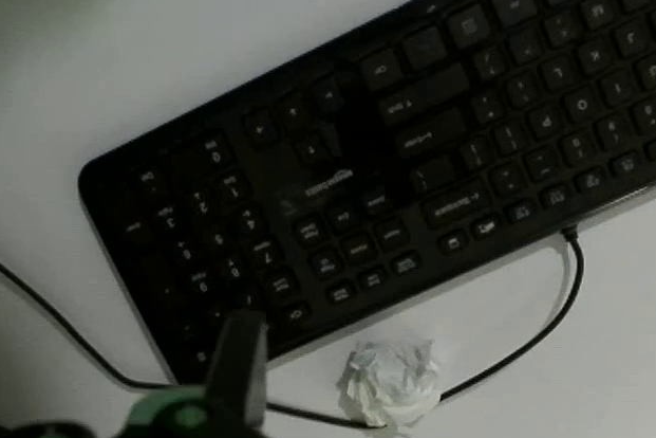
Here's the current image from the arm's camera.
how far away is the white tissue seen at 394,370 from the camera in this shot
42.0 cm
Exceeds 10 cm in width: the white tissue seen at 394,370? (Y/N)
N
